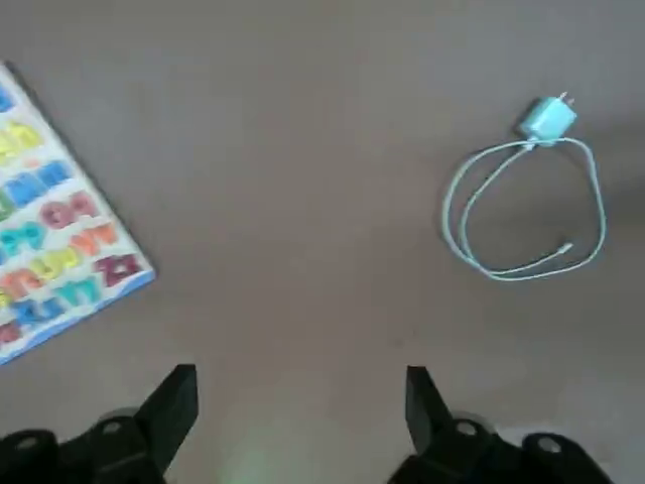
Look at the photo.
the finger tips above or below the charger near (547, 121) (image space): below
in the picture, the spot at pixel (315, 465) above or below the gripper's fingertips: below
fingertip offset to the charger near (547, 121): right 10.2 inches / up 6.2 inches / forward 12.4 inches
